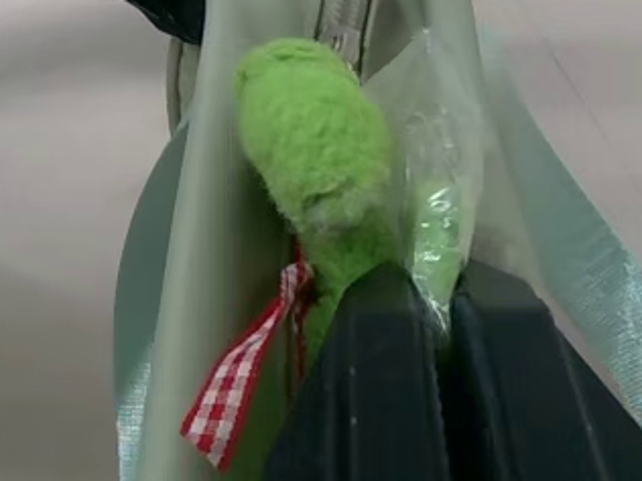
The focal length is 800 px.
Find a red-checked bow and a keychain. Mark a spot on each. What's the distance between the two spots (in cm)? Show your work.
Red-checked bow: at (234, 370), depth ~ 9.0 cm
Keychain: at (319, 151), depth ~ 9.7 cm
Offset across the image ~ 2.7 cm
Depth offset = 9.7 - 9.0 = 0.7 cm
Total distance = sqrt(offset across the image**2 + depth offset**2) = sqrt(2.7**2 + 0.7**2) = 2.8 cm
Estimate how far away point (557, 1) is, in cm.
41.3
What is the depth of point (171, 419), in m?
0.088
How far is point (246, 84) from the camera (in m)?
0.108
